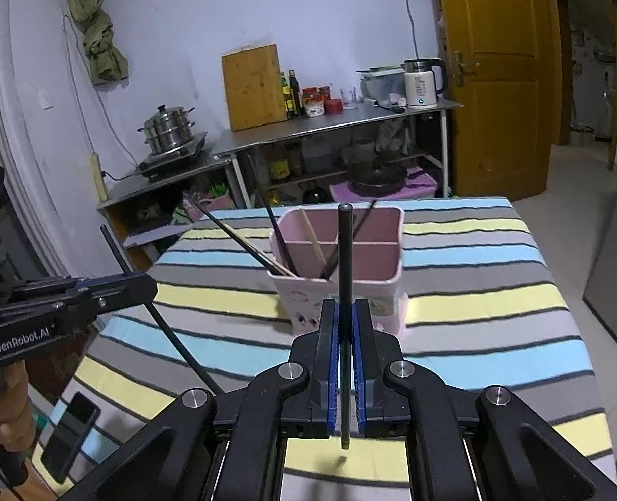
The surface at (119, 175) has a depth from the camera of 1.49 m.
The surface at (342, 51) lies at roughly 1.44 m from the camera.
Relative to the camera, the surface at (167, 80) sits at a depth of 1.41 m.
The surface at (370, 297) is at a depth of 0.31 m.
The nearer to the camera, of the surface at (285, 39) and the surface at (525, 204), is the surface at (285, 39).
